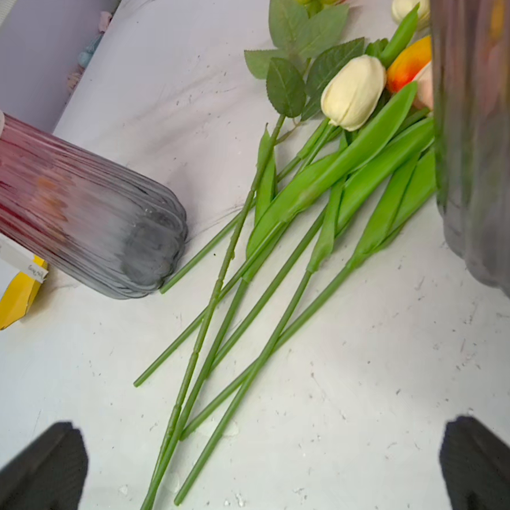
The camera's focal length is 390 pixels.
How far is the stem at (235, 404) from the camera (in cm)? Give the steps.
Physical size ≈ 16.6 cm
Edges: (177, 504), (312, 272)
Size in pixels = √((312 - 177)² + (504 - 272)²) = 268 px
Distance from the camera = focal length · physical size / size in pixels = 390 · 16.6 / 268 = 24.2 cm
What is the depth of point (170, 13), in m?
0.56
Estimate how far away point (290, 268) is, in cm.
27.9
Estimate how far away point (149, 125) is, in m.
0.47
